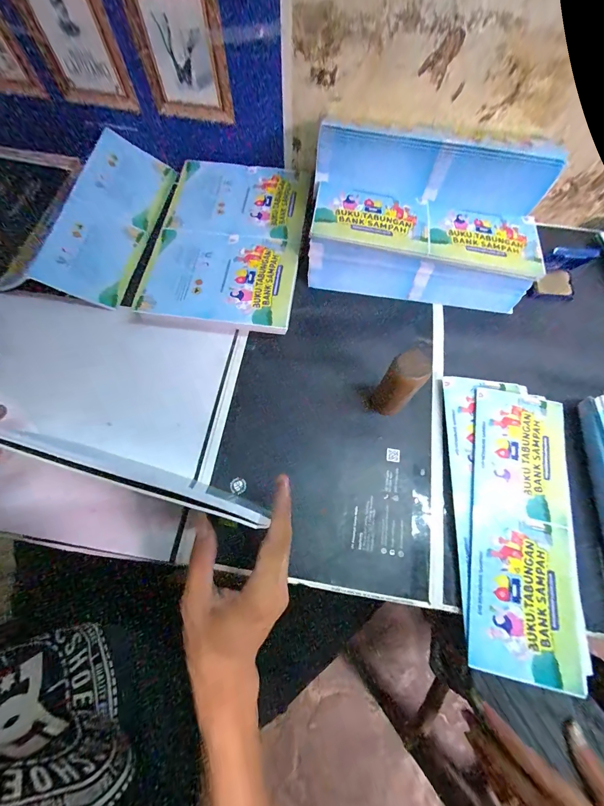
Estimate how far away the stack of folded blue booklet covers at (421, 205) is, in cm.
41.9
